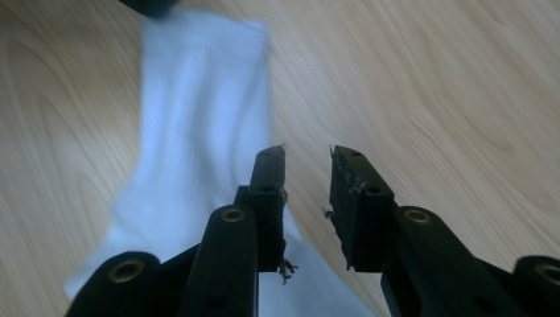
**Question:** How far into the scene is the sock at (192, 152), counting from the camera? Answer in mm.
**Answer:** 156 mm.

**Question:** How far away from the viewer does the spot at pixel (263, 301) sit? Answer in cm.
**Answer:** 14.6 cm.

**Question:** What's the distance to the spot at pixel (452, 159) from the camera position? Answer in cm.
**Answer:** 17.5 cm.

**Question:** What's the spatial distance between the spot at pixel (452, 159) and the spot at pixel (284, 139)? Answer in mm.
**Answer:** 104 mm.

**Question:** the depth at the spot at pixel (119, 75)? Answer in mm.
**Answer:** 164 mm.

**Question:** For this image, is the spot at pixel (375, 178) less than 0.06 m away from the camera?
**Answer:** No.

